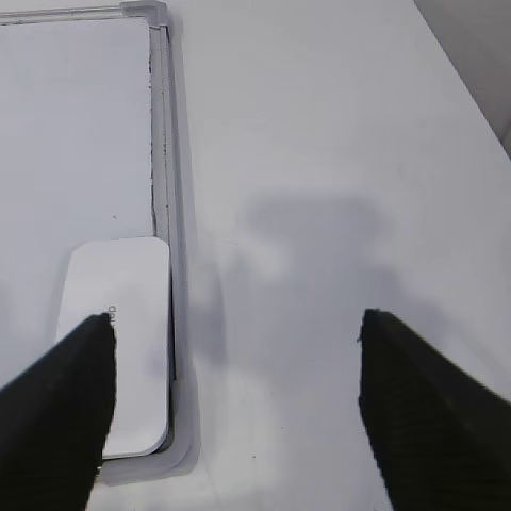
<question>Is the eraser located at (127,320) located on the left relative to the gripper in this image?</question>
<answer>Yes.</answer>
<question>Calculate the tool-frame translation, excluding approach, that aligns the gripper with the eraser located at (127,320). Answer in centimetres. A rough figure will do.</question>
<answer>left by 6, then down by 9</answer>
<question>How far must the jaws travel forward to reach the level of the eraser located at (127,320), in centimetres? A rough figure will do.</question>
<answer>15</answer>
